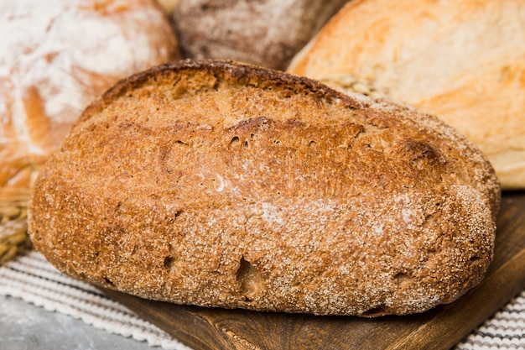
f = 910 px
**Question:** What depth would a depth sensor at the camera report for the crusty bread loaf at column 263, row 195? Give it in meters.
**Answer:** Its depth is about 0.462 m.

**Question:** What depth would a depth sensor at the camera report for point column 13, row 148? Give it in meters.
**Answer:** Its depth is about 0.618 m.

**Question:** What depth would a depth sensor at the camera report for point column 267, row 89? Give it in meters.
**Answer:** Its depth is about 0.508 m.

